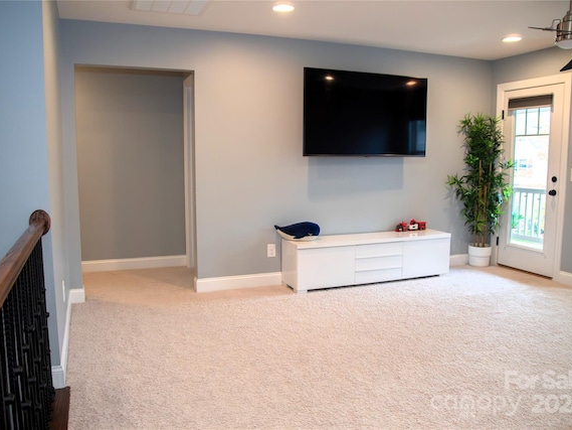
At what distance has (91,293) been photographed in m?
4.56

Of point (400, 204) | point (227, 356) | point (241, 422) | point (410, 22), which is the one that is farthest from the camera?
point (400, 204)

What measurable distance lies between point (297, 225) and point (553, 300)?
7.82 feet

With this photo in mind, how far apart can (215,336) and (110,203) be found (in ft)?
8.64

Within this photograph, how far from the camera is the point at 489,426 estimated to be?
237cm

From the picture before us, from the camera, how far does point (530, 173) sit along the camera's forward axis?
17.5 ft

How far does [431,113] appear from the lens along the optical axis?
215 inches

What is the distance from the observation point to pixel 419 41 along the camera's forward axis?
486 centimetres

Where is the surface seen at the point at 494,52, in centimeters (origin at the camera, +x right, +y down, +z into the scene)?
(225, -175, 533)

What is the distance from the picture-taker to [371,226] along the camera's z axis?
5.27 metres

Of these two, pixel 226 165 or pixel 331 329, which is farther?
pixel 226 165

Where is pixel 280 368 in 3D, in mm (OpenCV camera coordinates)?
(-31, 927, 2990)

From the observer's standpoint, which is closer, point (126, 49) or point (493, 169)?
point (126, 49)

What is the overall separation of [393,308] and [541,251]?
213 centimetres

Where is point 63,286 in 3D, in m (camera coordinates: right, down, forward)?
(-1.58, 0.51, 3.51)

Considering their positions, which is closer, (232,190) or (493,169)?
(232,190)

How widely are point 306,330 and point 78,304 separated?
2010 mm

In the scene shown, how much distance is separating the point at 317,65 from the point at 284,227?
1615 millimetres

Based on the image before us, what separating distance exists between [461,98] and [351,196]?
1810 millimetres

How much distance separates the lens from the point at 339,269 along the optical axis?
4.68 meters

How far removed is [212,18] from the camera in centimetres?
406

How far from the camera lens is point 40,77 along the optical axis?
2.51m

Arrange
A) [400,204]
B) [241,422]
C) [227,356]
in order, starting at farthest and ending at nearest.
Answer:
[400,204] → [227,356] → [241,422]
